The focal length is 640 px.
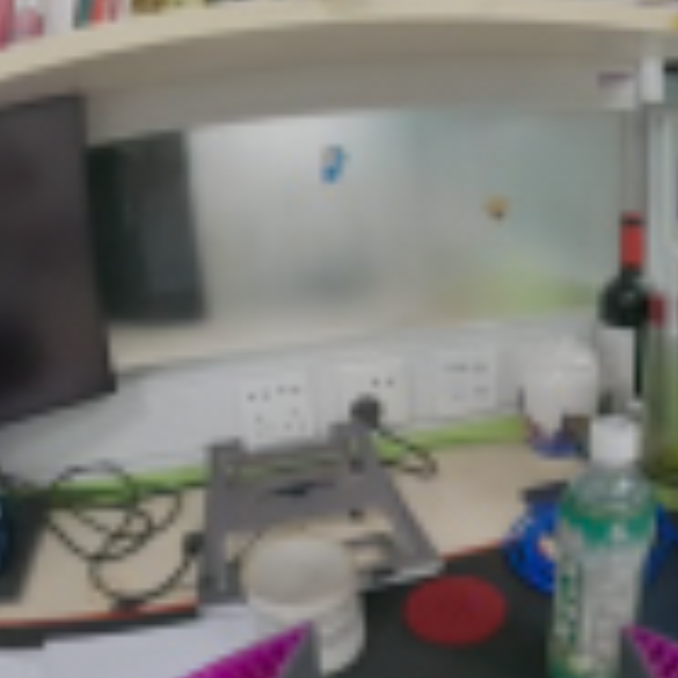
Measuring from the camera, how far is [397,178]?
71.1cm

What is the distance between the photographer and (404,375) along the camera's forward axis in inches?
29.27

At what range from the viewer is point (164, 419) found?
727 millimetres

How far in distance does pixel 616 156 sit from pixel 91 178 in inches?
24.69

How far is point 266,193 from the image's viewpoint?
0.699m

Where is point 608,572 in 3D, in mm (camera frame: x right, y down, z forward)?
(159, 141, 341)

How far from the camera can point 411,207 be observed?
0.724 metres

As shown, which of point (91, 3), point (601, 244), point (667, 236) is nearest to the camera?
point (91, 3)

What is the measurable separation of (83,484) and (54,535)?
0.080 m

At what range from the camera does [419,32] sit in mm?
489

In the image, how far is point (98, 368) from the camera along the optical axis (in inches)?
25.65

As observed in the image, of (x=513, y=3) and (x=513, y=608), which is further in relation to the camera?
(x=513, y=608)

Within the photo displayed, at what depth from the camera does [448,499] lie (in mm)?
677

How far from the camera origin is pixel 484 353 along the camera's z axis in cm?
74.9

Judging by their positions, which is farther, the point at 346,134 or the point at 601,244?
the point at 601,244

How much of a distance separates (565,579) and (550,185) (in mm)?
514

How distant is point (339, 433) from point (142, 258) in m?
0.296

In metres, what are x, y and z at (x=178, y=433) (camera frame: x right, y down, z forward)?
(-0.193, 0.108, 0.736)

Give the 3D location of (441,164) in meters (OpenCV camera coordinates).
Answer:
(0.112, -0.203, 0.711)

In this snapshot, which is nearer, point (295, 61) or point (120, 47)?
point (120, 47)

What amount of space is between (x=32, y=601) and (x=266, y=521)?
271mm

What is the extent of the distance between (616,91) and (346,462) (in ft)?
1.810

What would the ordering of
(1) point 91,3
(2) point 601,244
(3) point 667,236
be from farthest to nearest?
(2) point 601,244 > (3) point 667,236 > (1) point 91,3
